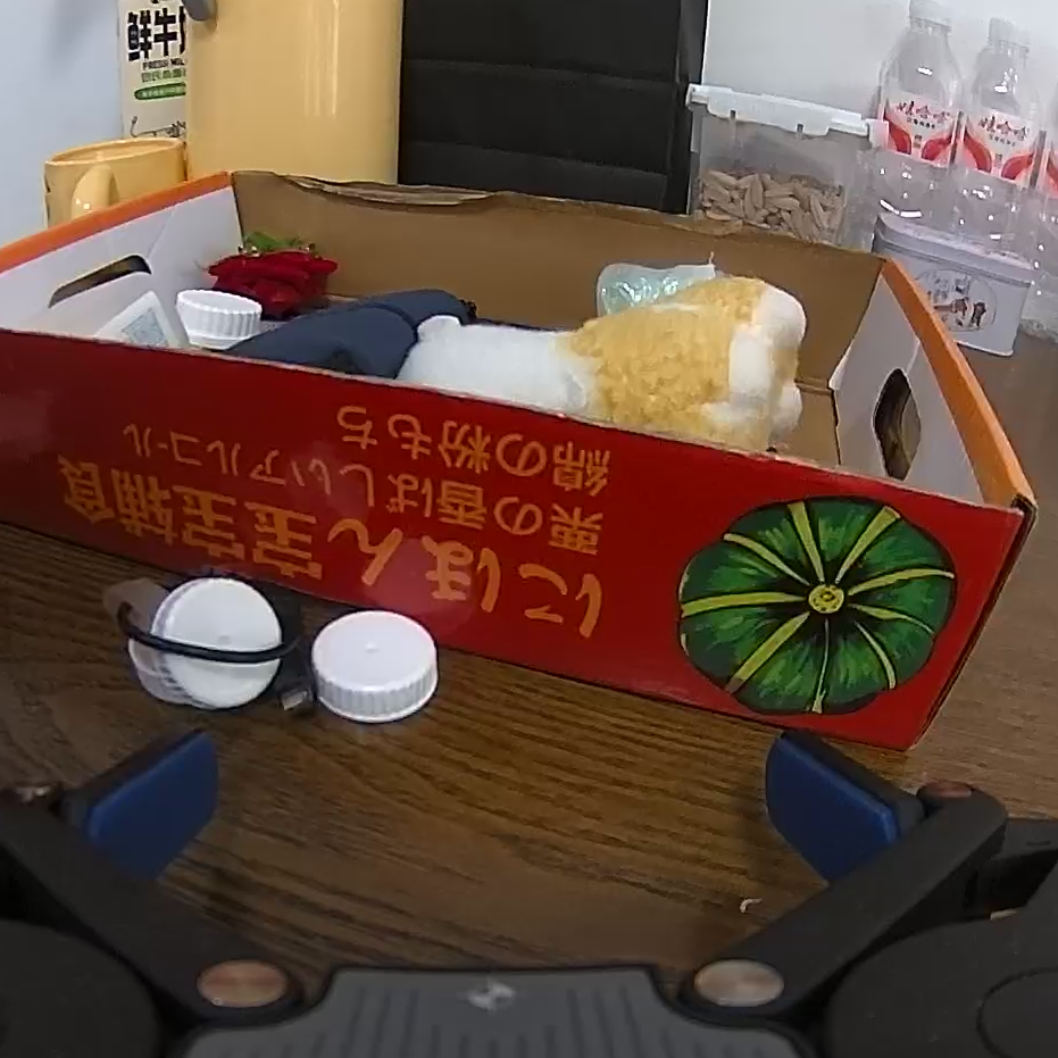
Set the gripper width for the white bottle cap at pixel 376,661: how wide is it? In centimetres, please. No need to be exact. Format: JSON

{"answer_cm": 3}

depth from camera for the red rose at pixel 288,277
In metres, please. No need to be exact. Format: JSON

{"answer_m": 0.37}

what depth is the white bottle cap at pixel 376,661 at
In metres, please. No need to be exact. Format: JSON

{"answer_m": 0.19}

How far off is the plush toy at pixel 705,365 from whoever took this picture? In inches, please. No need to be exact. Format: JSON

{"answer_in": 8}

